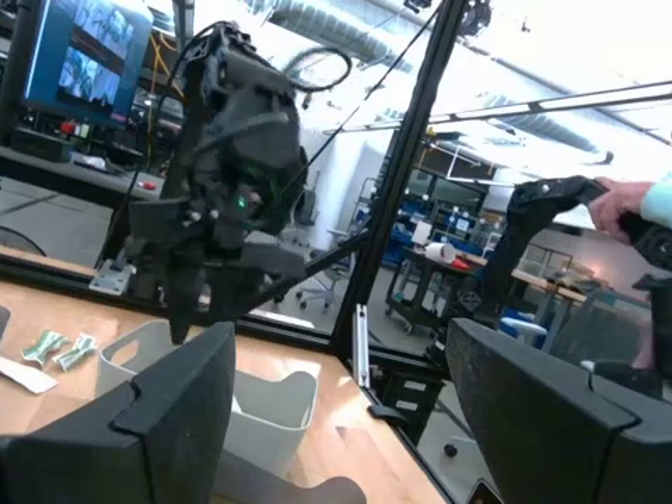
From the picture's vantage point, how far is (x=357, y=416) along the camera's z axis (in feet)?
2.038

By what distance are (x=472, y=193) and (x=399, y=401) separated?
4.480 meters

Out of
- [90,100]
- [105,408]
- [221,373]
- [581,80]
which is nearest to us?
[105,408]

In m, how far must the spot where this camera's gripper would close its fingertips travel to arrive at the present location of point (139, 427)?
0.059

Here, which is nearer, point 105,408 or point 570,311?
point 105,408

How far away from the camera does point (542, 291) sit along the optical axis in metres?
3.930

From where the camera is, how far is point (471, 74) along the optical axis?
4.676 meters

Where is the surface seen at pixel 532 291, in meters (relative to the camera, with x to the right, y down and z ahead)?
(1.724, 0.354, 4.153)

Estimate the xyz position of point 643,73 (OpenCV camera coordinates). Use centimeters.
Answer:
(264.8, -154.6, 415.8)

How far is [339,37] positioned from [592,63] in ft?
7.674

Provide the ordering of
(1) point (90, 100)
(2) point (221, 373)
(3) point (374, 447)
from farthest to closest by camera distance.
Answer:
(1) point (90, 100)
(3) point (374, 447)
(2) point (221, 373)

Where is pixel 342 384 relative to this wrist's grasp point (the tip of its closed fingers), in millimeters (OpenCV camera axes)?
(8, 188, 604)

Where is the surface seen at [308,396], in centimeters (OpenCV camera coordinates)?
(-2.9, 14.8, 46.1)

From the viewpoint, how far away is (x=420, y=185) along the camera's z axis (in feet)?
16.633

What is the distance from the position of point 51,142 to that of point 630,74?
475.8cm

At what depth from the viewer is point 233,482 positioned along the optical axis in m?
0.352

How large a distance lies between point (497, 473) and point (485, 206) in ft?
17.228

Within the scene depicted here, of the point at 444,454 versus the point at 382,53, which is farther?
the point at 382,53

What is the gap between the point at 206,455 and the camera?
0.267 feet

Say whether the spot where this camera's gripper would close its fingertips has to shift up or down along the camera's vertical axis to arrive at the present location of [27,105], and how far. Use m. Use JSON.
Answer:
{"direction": "up", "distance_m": 0.355}

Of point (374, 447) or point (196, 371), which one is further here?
point (374, 447)

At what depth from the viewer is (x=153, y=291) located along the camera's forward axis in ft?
2.389

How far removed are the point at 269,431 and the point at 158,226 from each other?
0.188 m

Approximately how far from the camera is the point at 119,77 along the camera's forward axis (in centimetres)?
142.6

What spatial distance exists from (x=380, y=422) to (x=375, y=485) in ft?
0.501

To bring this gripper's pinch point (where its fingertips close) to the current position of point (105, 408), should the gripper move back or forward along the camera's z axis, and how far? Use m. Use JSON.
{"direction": "back", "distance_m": 0.047}

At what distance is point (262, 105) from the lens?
354mm
